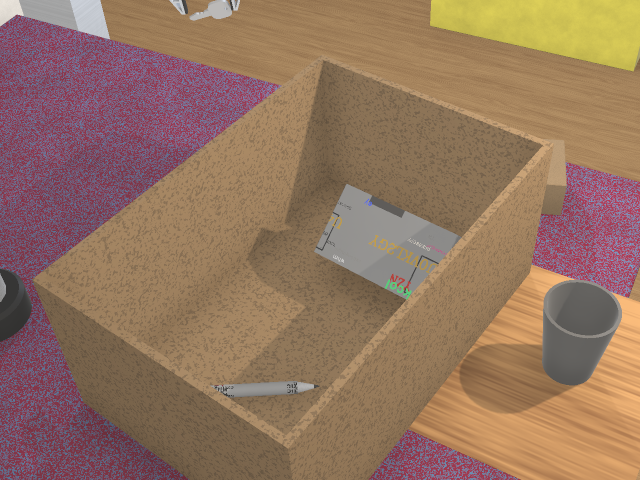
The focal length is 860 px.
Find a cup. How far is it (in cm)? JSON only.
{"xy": [580, 317], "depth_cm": 79.1}
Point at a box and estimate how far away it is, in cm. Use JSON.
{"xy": [383, 242], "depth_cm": 82.4}
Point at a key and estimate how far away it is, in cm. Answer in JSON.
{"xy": [214, 10], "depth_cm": 94.5}
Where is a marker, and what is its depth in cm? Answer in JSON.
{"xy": [263, 388], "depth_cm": 78.5}
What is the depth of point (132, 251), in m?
0.756
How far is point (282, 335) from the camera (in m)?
0.841
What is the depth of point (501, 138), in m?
0.793
